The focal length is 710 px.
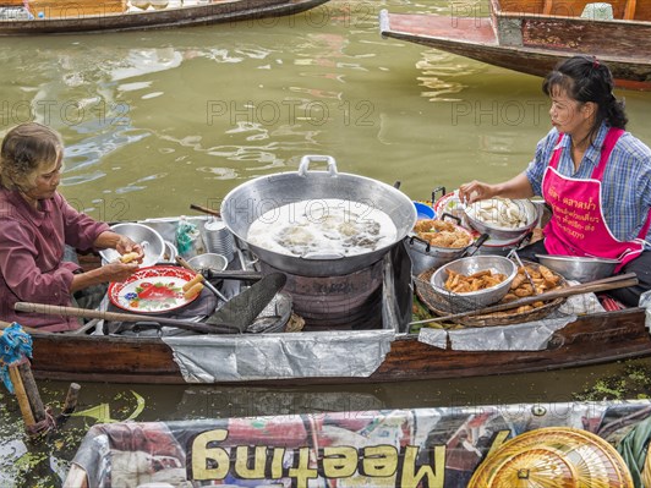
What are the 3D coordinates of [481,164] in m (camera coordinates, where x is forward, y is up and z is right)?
(7.27, 0.81, 1.59)

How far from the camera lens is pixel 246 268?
441 centimetres

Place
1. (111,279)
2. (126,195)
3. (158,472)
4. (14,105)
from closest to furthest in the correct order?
(158,472), (111,279), (126,195), (14,105)

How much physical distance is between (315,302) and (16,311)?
5.27 feet

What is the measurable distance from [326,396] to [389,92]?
569 cm

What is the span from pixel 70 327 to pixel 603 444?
2.79 meters

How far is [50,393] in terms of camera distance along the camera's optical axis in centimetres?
405

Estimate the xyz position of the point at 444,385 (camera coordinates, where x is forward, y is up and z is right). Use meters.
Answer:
(4.12, -0.82, 0.69)

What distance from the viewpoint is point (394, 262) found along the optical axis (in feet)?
14.1

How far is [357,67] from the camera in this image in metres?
9.80

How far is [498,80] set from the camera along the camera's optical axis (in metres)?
9.32

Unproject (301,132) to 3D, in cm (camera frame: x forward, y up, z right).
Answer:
(794, 124, -27)

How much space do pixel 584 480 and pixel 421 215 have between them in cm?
260

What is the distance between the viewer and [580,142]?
396 cm

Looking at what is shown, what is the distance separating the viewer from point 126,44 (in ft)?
35.2

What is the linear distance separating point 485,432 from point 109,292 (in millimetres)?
2328

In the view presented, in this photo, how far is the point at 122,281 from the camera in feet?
13.4

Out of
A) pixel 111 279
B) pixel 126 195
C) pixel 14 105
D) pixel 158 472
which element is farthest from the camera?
pixel 14 105

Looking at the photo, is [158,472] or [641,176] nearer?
[158,472]

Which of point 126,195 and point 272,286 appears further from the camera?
point 126,195

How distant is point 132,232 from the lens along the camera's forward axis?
183 inches

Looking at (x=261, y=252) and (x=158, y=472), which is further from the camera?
(x=261, y=252)

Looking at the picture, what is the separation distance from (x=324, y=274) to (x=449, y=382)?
1053mm
